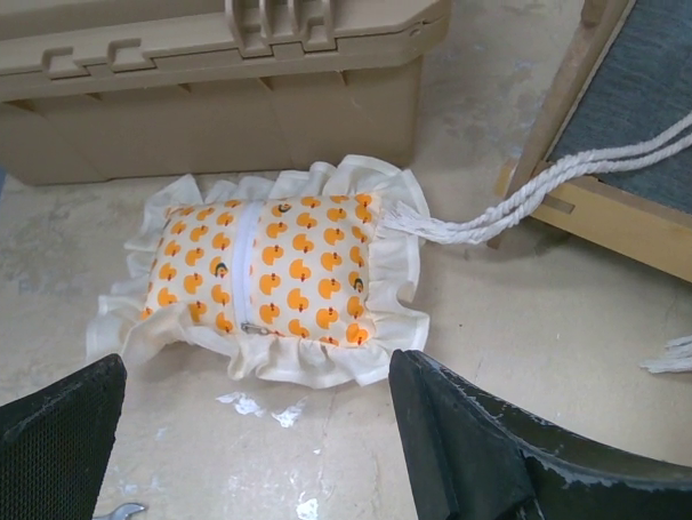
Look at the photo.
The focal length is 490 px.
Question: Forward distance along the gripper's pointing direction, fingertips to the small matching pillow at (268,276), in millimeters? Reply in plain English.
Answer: The small matching pillow at (268,276) is 163 mm ahead.

